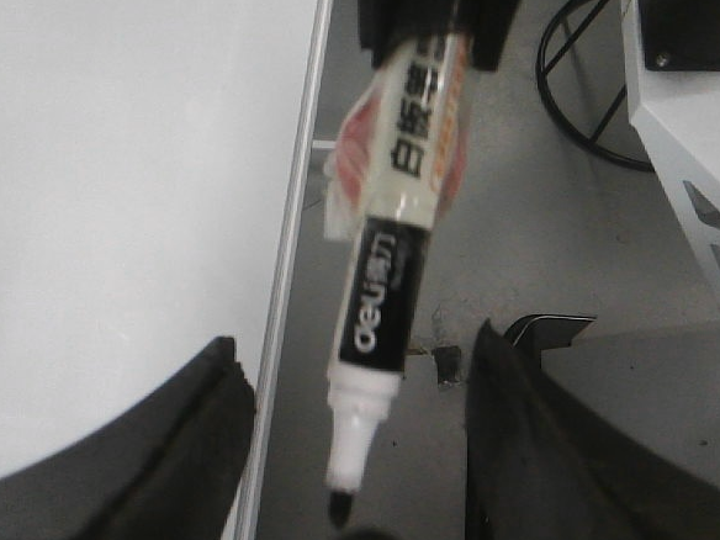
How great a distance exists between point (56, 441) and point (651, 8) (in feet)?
1.427

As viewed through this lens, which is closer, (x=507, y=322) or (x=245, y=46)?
(x=245, y=46)

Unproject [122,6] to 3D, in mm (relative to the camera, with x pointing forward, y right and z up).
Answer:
(365, -144, 160)

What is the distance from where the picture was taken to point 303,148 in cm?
48.7

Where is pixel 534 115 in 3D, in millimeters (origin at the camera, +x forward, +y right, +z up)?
(1274, 371, 329)

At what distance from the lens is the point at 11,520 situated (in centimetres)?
6.2

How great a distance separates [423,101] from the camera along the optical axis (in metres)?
0.119

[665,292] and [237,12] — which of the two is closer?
[237,12]

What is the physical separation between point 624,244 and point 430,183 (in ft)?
3.815

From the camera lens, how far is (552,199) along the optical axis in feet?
3.972

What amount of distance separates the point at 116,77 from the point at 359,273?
301mm

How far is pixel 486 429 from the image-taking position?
0.111 m

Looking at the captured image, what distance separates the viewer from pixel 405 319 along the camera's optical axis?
0.119 m

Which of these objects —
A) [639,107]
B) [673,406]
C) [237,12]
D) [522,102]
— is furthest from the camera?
[522,102]

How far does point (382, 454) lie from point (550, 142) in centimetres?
70.9

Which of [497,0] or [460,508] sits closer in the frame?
[497,0]

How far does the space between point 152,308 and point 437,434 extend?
31.77 inches

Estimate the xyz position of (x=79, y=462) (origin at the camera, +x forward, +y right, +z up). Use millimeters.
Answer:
(74, -33, -23)

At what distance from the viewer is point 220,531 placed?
4.15 inches

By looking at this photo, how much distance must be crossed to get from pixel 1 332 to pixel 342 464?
0.802 feet

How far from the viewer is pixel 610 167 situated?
1224mm

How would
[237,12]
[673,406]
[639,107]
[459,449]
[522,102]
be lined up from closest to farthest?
[639,107] < [237,12] < [673,406] < [459,449] < [522,102]

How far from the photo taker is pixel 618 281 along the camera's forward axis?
1.148m
